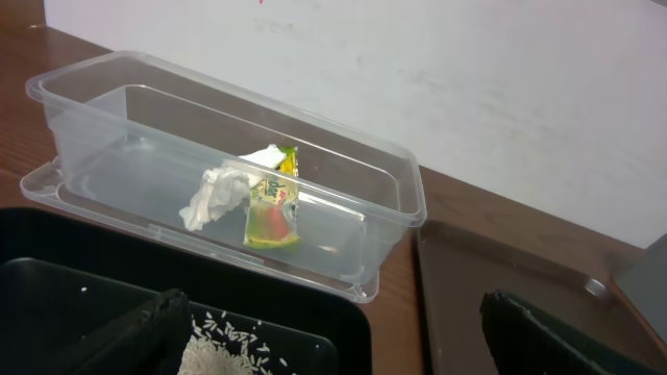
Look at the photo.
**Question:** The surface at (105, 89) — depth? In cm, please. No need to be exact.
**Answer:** I'd say 33 centimetres.

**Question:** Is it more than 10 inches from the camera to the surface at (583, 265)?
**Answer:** Yes.

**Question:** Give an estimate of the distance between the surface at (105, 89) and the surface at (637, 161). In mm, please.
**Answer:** I'd say 793 millimetres.

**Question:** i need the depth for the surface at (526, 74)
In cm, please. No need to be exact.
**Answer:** It's 53 centimetres away.

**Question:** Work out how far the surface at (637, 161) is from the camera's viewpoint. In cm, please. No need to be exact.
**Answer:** About 58 centimetres.

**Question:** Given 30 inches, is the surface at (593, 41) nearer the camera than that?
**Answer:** Yes.

